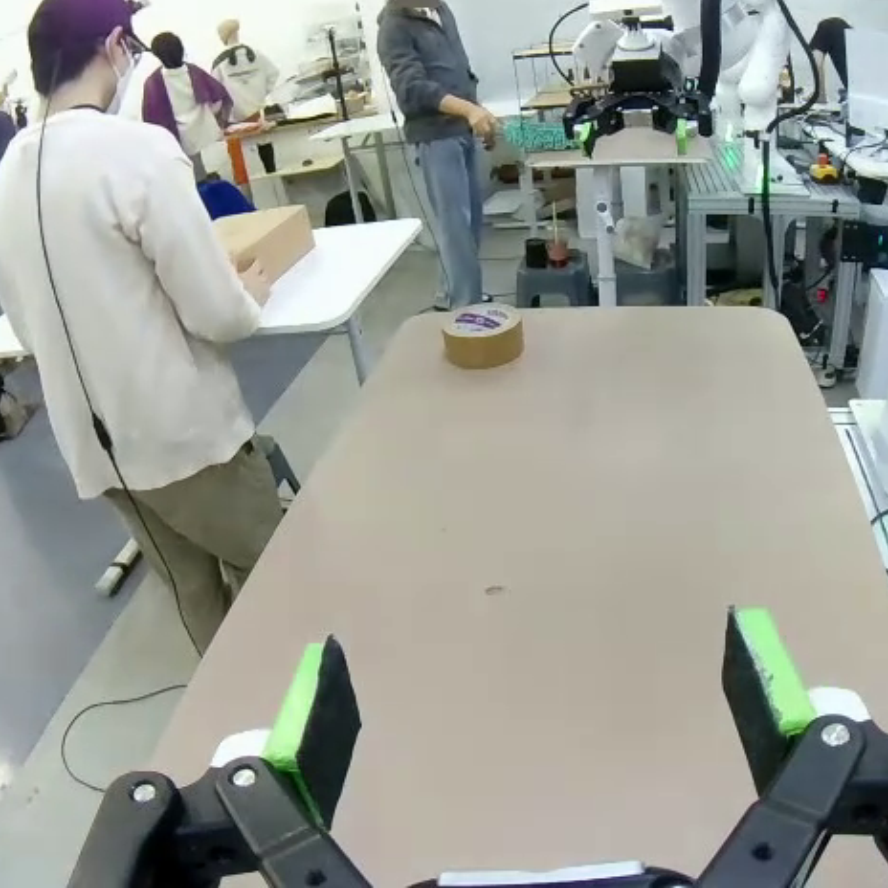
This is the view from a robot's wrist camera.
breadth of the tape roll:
4.2 inches
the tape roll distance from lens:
36.0 inches
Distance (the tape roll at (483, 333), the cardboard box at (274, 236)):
27.4 inches
